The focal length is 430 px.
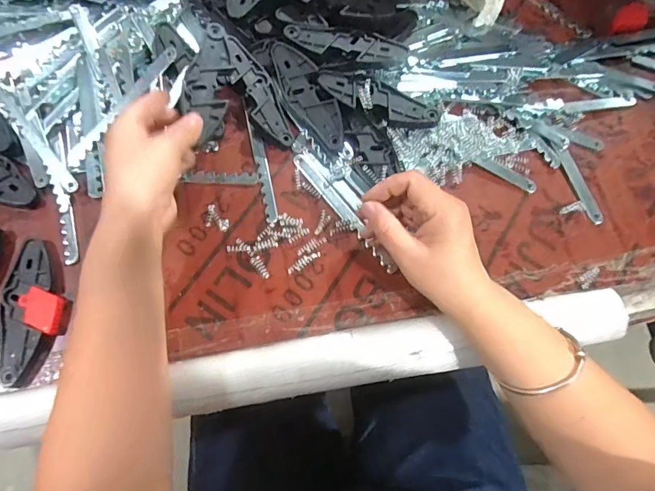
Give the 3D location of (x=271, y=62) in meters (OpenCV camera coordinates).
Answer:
(-0.058, -0.187, 0.437)

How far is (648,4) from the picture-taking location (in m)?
0.505

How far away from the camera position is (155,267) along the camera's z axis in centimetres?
30.1

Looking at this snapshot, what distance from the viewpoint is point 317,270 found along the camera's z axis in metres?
0.394

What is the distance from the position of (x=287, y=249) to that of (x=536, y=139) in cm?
27.7

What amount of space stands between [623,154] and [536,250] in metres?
0.145

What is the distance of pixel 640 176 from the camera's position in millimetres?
454

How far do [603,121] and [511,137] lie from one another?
0.103 meters

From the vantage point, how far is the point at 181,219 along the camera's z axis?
1.301ft

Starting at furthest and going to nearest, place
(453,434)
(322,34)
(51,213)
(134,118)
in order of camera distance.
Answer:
(453,434), (322,34), (51,213), (134,118)

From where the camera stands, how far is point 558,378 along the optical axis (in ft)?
1.099

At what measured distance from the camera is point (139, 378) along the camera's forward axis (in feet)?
0.928

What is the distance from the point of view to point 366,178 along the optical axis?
42.1 centimetres

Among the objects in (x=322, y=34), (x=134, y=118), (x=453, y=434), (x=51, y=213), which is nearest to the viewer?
(x=134, y=118)

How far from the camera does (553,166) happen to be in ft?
1.481

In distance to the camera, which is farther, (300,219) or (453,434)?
(453,434)

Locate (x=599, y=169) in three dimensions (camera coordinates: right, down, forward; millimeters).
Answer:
(268, -76, 454)

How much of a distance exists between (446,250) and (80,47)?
0.404 metres

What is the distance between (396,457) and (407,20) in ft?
1.551

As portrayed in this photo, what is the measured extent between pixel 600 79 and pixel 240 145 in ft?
1.275

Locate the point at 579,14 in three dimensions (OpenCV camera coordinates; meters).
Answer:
(0.290, -0.268, 0.530)

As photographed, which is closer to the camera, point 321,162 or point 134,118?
point 134,118

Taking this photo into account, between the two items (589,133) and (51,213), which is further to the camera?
(589,133)
